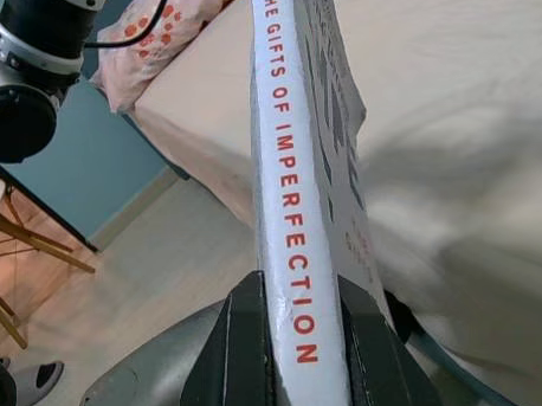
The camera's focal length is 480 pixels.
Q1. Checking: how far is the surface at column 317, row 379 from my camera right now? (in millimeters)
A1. 72 millimeters

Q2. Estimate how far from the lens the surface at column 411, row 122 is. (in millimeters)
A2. 499 millimeters

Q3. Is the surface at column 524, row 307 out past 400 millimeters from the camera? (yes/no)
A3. no

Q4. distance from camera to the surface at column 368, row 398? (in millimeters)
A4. 67 millimeters

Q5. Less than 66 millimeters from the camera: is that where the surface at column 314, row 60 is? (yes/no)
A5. no

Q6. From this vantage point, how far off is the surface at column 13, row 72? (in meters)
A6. 0.321 meters

